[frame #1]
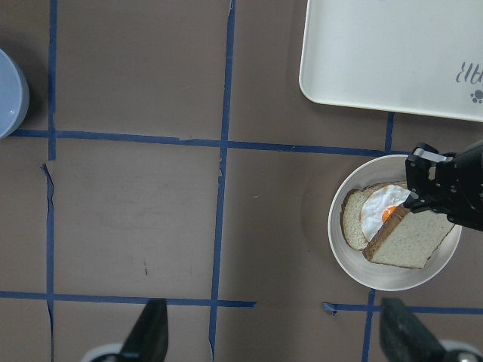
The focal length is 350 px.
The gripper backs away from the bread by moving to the left.
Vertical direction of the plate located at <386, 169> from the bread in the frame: up
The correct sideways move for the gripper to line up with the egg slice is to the right.
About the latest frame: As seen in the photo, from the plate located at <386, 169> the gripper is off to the left.
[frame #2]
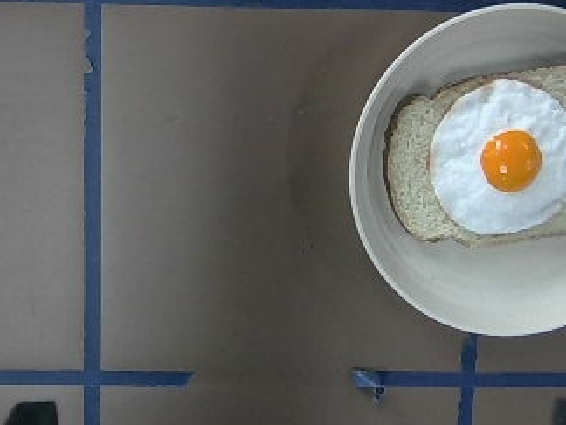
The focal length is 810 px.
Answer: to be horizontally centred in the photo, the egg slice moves left.
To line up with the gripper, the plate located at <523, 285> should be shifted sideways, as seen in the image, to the left.
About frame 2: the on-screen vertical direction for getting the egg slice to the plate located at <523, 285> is down
